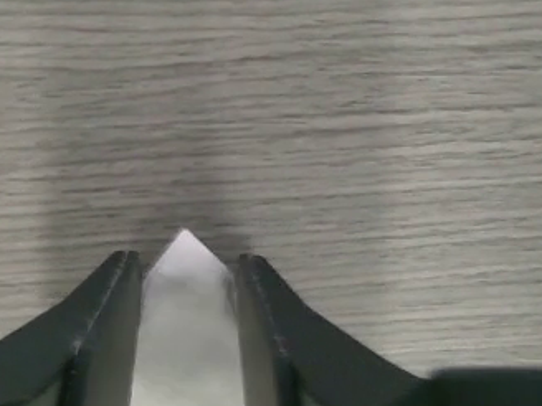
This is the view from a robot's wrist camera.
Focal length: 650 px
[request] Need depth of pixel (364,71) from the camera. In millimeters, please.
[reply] about 156 mm
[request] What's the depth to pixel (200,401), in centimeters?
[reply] about 14.9 cm
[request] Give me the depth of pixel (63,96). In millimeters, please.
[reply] about 148 mm
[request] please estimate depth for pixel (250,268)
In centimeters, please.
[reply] about 13.3 cm
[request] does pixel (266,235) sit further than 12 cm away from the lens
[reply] yes
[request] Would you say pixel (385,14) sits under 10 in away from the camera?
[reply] yes
